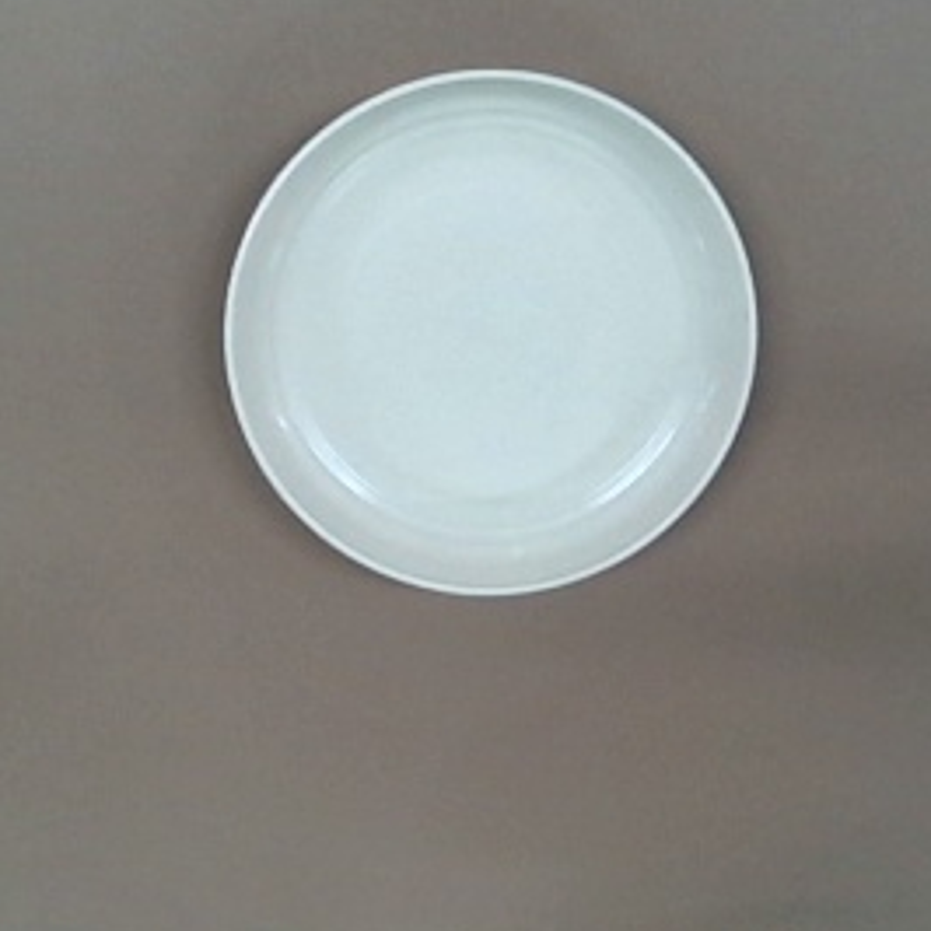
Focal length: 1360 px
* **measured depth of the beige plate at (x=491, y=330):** 52 cm
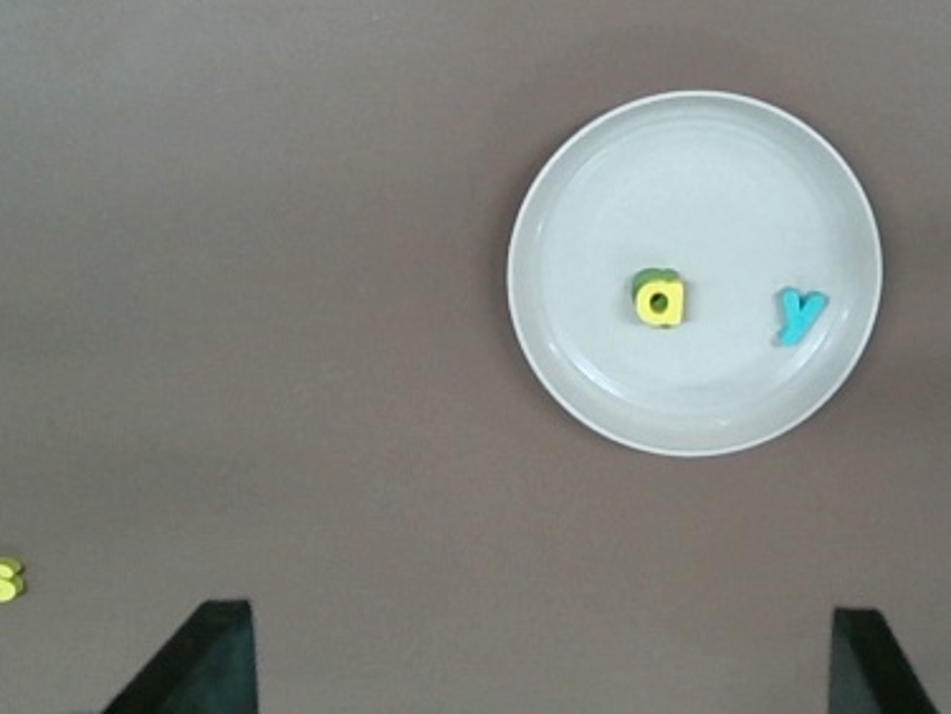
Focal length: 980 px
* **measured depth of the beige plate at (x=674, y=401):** 55 cm
